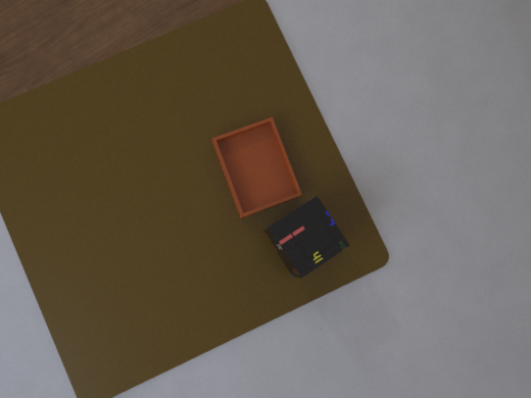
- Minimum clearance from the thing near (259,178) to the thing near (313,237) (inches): 0.4
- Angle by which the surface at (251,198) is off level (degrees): 0
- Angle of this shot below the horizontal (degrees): 83
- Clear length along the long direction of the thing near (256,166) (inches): 3.8
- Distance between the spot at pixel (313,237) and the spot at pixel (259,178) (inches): 5.1
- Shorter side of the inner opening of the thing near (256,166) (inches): 2.9
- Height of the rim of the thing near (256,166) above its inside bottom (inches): 0.7
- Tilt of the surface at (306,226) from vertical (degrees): 90
